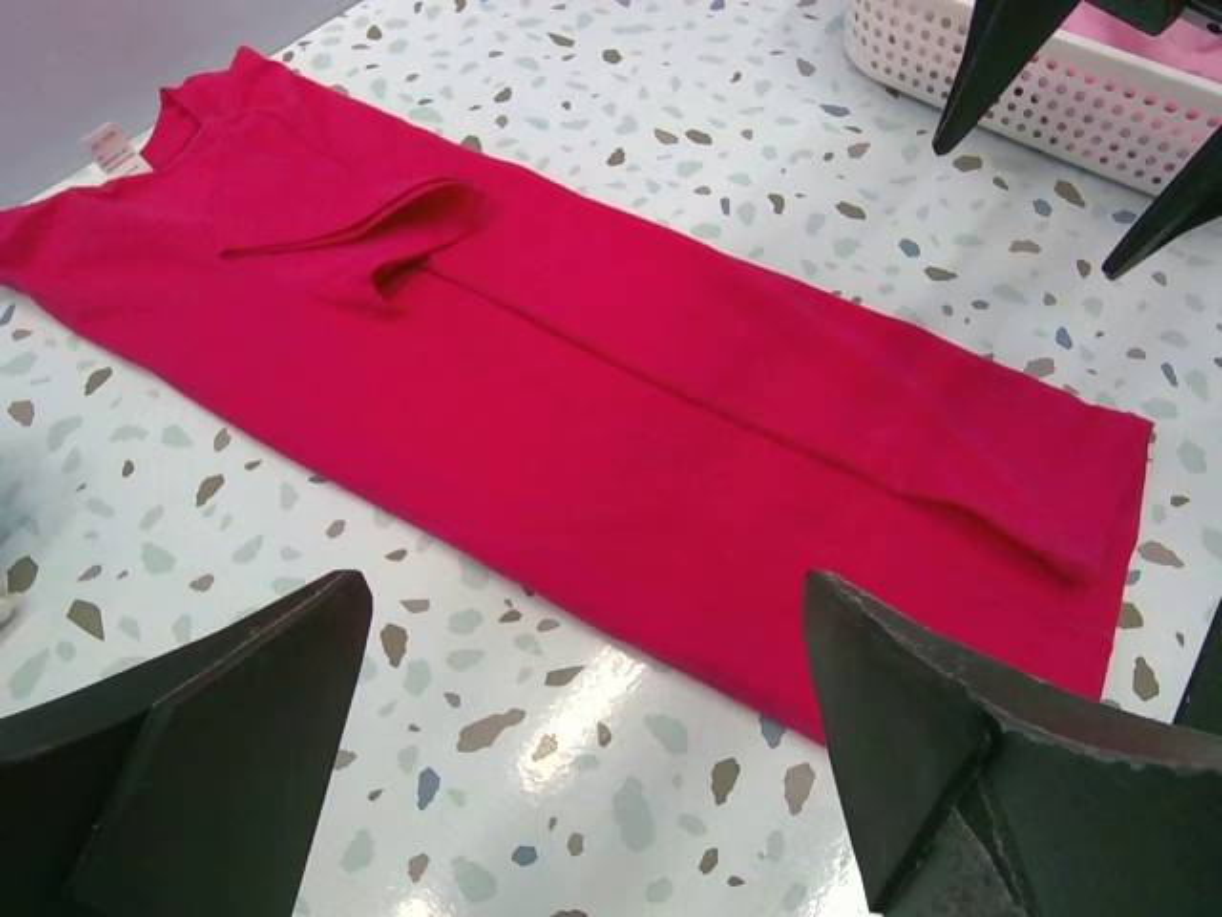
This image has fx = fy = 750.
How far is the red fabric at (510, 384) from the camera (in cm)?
41.8
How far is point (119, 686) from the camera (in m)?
0.088
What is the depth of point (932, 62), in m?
0.492
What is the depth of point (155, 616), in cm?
34.6
